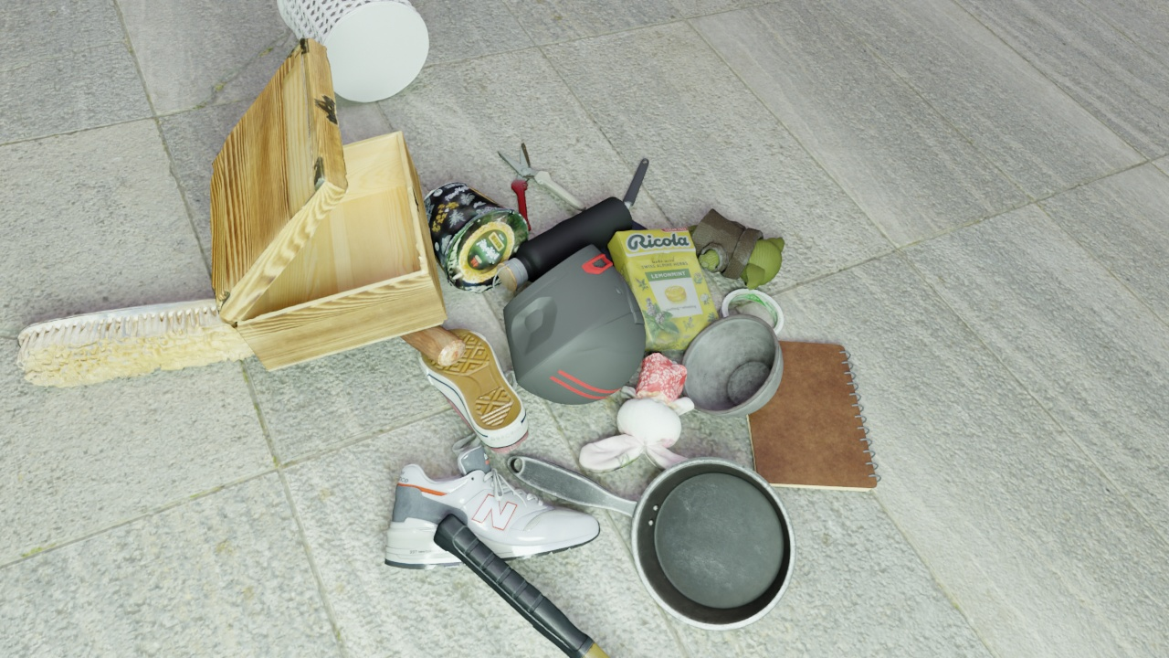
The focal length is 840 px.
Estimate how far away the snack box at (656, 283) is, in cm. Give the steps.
Opposite edges: (638, 230), (683, 350)
Physical size: about 18.0 cm
Apparent size = sqrt((683 - 638)^2 + (350 - 230)^2) = 128 px
Depth = focal length * physical size / apparent size = 840 * 18.0 / 128 = 118.1 cm
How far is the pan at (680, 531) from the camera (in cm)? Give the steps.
Opposite edges: (520, 455), (719, 630)
Physical size: about 30.7 cm
Apparent size = sqrt((719 - 520)^2 + (630 - 455)^2) = 265 px
Depth = focal length * physical size / apparent size = 840 * 30.7 / 265 = 97.3 cm
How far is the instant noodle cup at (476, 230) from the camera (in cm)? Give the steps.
Opposite edges: (465, 183), (466, 291)
Physical size: about 15.1 cm
Apparent size = sqrt((466 - 465)^2 + (291 - 183)^2) = 108 px
Depth = focal length * physical size / apparent size = 840 * 15.1 / 108 = 117.4 cm
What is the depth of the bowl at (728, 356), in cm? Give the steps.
Opposite edges: (682, 362), (783, 362)
Physical size: about 13.3 cm
Apparent size = 783 - 682 = 101 px
Depth = focal length * physical size / apparent size = 840 * 13.3 / 101 = 110.6 cm
